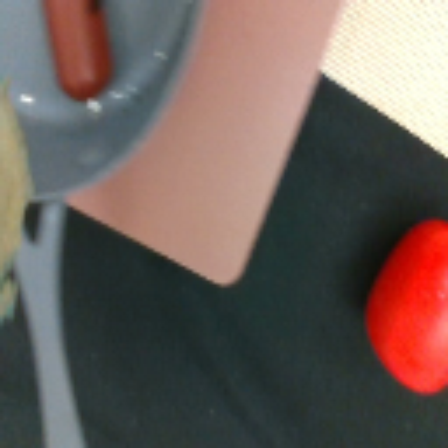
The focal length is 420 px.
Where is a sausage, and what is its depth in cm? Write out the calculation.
Pixel: (78, 29)
Opposite edges: (53, 53), (108, 42)
Apparent span = sqrt((108 - 53)^2 + (53 - 42)^2) = 56 px
Actual span ≈ 1.9 cm
Distance from the camera = focal length * actual span / apparent span = 420 * 1.9 / 56 = 14.2 cm
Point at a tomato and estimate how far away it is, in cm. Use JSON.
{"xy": [407, 313], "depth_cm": 20.5}
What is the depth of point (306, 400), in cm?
26.9
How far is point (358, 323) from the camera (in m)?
0.25
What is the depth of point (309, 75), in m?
0.17
